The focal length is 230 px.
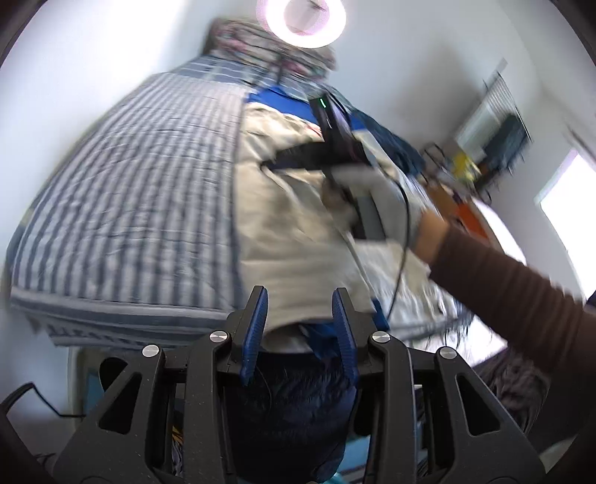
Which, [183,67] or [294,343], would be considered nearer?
[294,343]

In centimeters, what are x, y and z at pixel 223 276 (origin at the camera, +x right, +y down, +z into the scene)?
(-8.4, 4.5, 24.4)

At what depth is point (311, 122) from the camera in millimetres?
656

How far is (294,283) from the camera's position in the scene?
228 mm

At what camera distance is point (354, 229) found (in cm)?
28.4

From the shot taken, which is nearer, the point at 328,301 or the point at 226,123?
the point at 328,301

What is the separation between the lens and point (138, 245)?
0.212 meters

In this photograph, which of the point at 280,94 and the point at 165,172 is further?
the point at 280,94

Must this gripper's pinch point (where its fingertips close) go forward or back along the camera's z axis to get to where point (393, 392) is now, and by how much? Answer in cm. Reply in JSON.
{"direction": "back", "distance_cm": 7.7}

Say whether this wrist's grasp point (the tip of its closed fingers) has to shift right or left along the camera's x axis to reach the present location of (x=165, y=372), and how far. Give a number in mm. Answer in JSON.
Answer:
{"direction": "left", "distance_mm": 50}

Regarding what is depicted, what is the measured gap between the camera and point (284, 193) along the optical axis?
0.340 m

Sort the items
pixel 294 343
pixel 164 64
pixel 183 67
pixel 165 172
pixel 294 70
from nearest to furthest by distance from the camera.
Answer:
pixel 294 343 < pixel 165 172 < pixel 164 64 < pixel 183 67 < pixel 294 70

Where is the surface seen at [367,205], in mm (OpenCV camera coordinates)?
(84, -36, 268)

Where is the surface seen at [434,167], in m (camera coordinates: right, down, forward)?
(1.616, -0.806, 2.291)

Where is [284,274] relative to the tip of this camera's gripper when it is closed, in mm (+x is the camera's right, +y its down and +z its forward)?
(-14, 5, 100)

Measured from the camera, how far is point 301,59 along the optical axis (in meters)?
1.079

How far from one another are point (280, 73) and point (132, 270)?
31.81 inches

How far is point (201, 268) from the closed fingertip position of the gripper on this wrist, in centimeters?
15.0

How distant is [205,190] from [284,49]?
0.687 metres

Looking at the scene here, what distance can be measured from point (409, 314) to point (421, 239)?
0.143 meters

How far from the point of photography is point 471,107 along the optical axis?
5.954 ft

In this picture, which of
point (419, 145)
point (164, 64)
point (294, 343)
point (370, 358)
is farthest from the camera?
point (419, 145)

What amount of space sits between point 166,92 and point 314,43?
546 mm

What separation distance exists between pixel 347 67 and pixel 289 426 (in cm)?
225.5

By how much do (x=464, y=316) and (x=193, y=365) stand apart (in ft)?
2.025

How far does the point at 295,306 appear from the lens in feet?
0.664

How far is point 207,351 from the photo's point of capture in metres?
0.071
